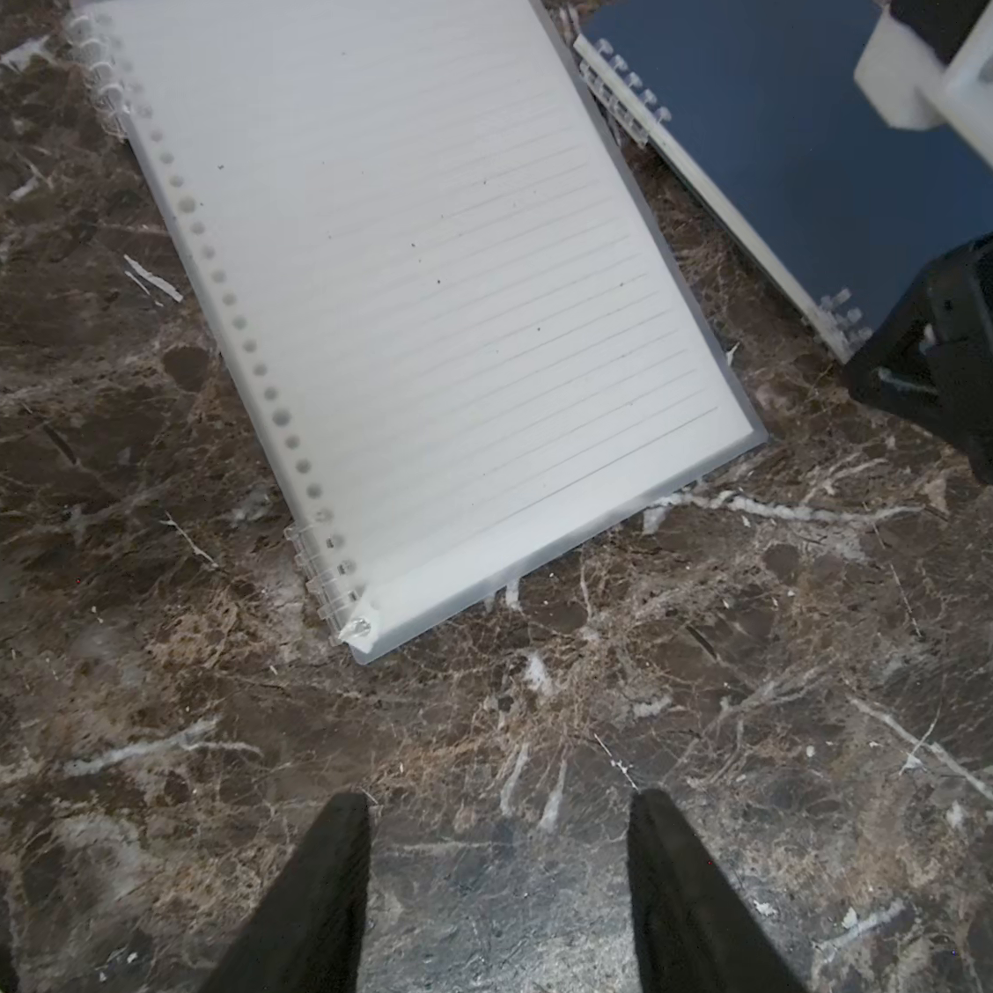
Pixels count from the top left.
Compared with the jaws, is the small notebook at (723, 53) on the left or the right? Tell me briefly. The small notebook at (723, 53)? right.
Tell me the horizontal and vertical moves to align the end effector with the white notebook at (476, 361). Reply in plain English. Needs 0.8 cm to the left and 2.3 cm up to point at the white notebook at (476, 361).
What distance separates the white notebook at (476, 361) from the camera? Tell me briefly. Depth: 24.0 cm.
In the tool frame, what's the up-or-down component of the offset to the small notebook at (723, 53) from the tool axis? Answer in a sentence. It's 13.3 cm up.
